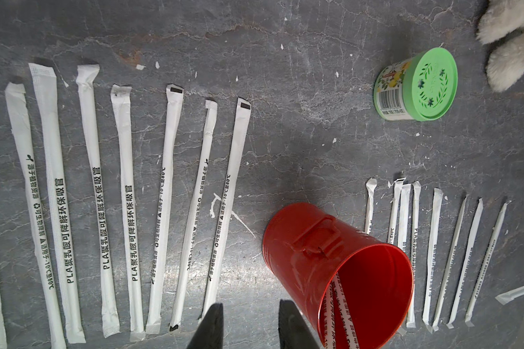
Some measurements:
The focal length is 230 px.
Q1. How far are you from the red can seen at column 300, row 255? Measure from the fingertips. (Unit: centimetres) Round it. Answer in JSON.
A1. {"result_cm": 11}

